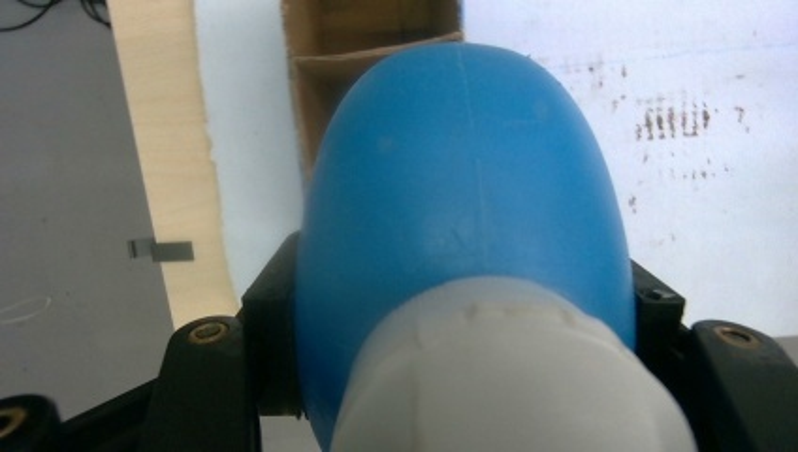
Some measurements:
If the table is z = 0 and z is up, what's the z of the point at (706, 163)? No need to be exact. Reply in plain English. Its height is 0 cm.
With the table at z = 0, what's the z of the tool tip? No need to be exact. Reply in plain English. The drop is 30 cm.
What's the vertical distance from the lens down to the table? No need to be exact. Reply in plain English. It's 41 cm up.
